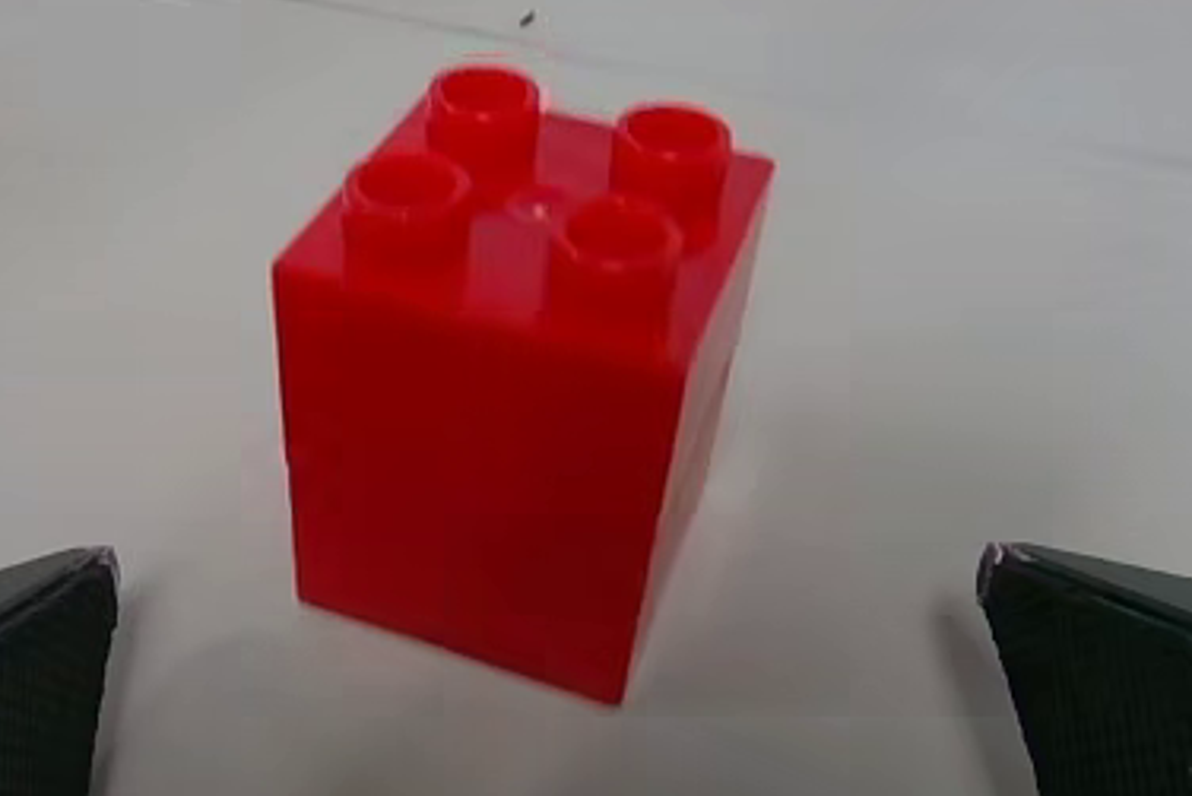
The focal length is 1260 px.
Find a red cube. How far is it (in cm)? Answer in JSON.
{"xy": [518, 385], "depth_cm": 9.5}
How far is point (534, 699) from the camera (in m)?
0.112
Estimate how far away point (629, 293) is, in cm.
9.1
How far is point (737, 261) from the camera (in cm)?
10.3
